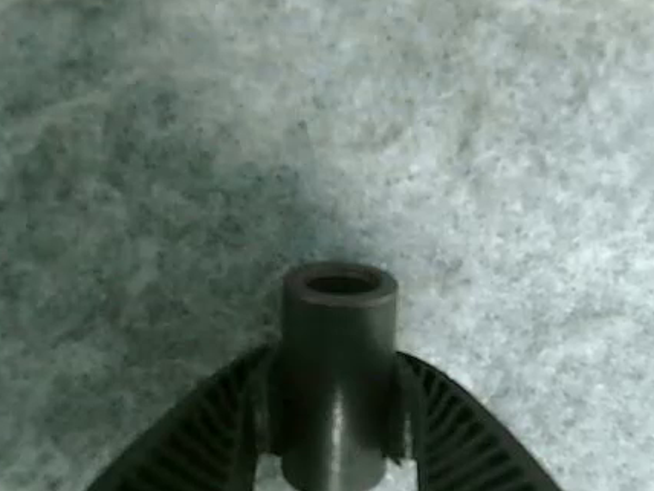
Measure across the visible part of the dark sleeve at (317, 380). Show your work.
Real size ≈ 2.2 cm
Edge pixels: (265, 380), (402, 380)
Apparent size = 402 - 265 = 137 px
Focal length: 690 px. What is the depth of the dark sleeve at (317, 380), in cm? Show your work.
Distance = focal length · real size / apparent size = 690 · 2.2 / 137 = 11.1 cm
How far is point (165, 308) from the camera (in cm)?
12.1
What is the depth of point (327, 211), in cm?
13.0
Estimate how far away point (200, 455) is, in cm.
9.2
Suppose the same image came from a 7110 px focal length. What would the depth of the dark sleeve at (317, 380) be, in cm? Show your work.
Distance = focal length · real size / apparent size = 7110 · 2.2 / 137 = 114.2 cm
